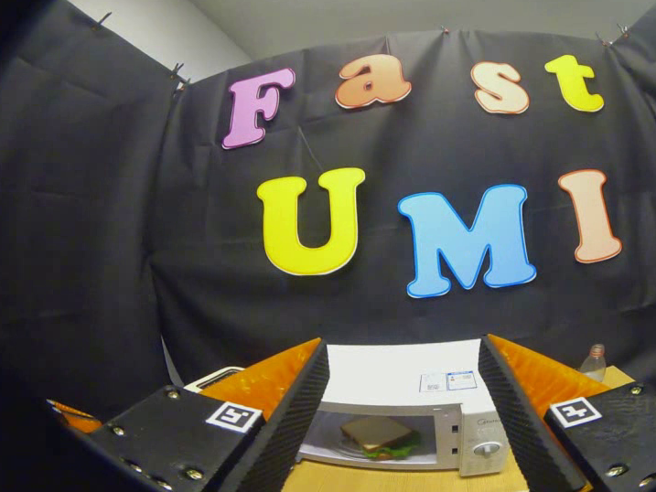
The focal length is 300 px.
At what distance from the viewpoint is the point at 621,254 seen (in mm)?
529

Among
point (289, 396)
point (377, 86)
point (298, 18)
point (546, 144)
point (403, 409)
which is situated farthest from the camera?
point (298, 18)

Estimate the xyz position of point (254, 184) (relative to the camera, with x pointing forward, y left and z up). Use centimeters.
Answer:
(88.3, 23.6, 21.0)

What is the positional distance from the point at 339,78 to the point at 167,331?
1.08m

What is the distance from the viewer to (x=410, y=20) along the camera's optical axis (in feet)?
4.95

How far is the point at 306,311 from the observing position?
32.86 inches

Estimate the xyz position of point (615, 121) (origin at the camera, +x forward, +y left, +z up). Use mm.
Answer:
(513, -907, 454)

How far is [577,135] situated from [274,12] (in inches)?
86.26

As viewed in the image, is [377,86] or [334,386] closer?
[334,386]

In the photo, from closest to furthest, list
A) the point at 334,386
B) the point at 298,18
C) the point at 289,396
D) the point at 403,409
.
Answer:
the point at 289,396, the point at 403,409, the point at 334,386, the point at 298,18

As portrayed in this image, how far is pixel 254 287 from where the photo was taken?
2.829 ft

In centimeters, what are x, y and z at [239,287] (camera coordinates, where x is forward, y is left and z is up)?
(86.4, 27.6, -14.5)

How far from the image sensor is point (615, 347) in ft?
1.67

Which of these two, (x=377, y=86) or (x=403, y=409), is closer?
(x=403, y=409)

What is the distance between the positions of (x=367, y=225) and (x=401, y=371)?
1.461 feet

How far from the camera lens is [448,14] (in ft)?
4.44

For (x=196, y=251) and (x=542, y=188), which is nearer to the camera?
(x=542, y=188)

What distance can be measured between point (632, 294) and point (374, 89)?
1103mm

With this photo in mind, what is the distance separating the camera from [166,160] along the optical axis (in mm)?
920

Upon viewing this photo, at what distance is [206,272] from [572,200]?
111.7 cm

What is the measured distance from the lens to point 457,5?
1.24 meters

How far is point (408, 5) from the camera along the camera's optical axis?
136.0cm

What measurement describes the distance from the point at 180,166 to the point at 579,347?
145.0cm
